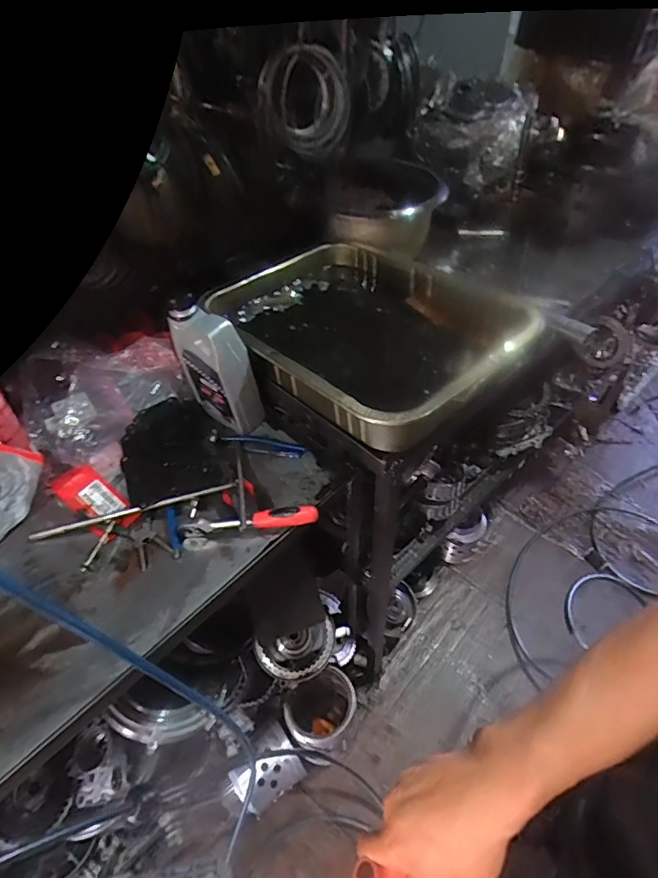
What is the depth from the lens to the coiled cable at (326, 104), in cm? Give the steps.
Opposite edges: (303, 42), (304, 160)
Physical span parallel to the image plane ≈ 20.4 cm
Span in pixels = sqrt((304 - 303)^2 + (160 - 42)^2) = 118 px
Focal length ≈ 480 px
Depth = focal length * physical span / span in pixels = 480 * 20.4 / 118 = 83.0 cm
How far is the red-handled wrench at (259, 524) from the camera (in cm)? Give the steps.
Opposite edges: (180, 535), (319, 511)
Physical span parallel to the image plane ≈ 19.2 cm
Span in pixels = sqrt((319 - 180)^2 + (535 - 511)^2) = 141 px
Depth = focal length * physical span / span in pixels = 480 * 19.2 / 141 = 65.4 cm
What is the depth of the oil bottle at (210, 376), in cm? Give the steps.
Opposite edges: (192, 303), (245, 434)
Physical span parallel to the image plane ≈ 22.0 cm
Span in pixels = sqrt((245 - 192)^2 + (434 - 303)^2) = 141 px
Depth = focal length * physical span / span in pixels = 480 * 22.0 / 141 = 74.9 cm
